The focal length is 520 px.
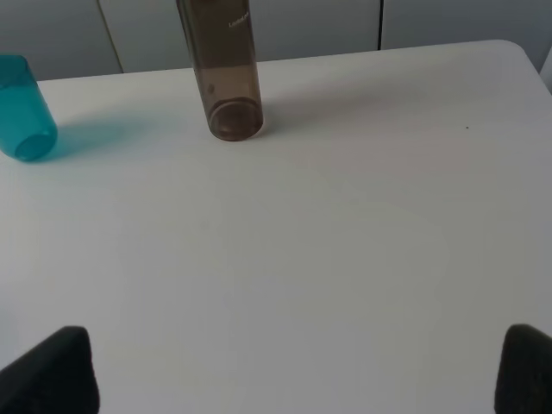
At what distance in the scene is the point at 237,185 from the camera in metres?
0.455

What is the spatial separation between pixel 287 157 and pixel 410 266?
0.527 ft

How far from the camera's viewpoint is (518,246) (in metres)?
0.380

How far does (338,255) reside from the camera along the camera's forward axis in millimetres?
386

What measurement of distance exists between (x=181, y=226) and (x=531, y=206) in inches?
10.78

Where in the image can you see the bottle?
(223, 70)

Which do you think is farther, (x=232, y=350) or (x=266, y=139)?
(x=266, y=139)

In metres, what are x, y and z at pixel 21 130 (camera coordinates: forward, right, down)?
(0.500, -0.241, -0.073)

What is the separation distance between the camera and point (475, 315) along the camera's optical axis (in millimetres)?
341

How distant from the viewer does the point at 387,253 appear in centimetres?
38.3

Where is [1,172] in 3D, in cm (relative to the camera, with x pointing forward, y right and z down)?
(50.0, -26.1, -3.4)

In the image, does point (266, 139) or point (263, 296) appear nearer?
point (263, 296)

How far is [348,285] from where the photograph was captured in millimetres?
365

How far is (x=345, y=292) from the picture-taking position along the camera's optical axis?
1.184 ft

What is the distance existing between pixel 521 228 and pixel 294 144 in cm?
20.6

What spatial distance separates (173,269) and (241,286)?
0.055 m

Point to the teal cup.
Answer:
(24, 108)

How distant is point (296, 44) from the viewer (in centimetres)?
73.7
